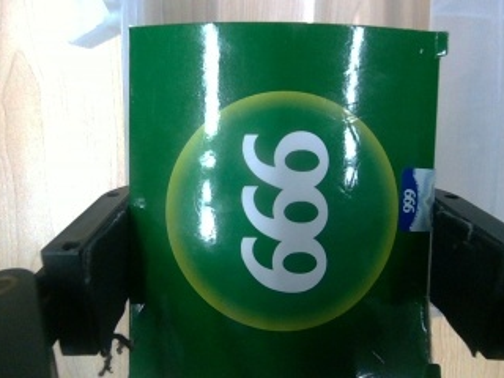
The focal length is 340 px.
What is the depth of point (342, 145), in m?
0.07
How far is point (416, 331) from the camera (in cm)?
8.2
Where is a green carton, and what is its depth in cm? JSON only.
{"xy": [277, 213], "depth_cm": 7.2}
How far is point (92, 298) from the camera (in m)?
0.07
